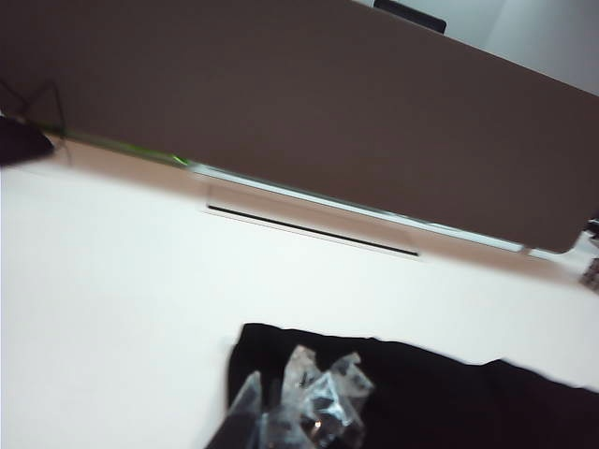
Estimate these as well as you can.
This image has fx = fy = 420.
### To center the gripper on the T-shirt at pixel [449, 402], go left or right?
Right.

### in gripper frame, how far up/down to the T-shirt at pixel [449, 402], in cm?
Down: 27.2 centimetres.

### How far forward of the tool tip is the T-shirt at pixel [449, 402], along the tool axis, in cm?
Approx. 21.6 centimetres.

